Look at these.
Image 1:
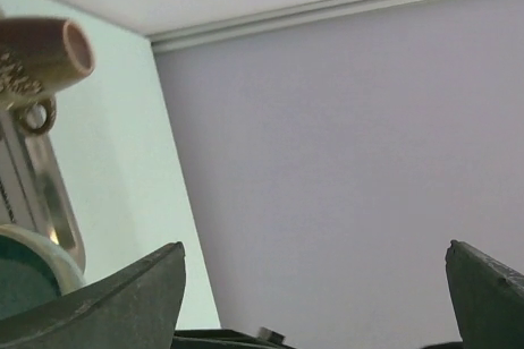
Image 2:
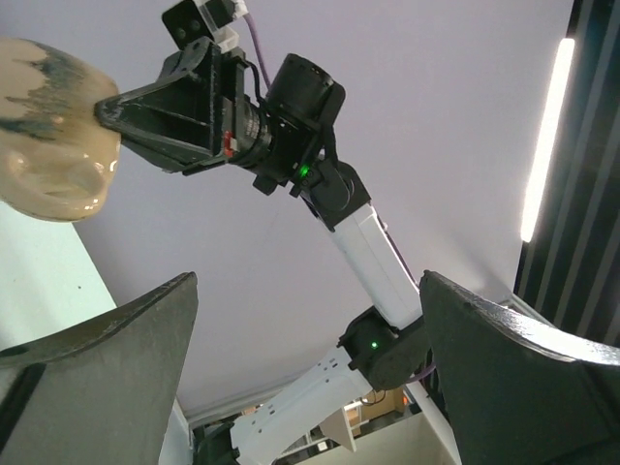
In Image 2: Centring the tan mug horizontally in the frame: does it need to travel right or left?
right
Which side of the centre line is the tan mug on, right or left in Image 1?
left
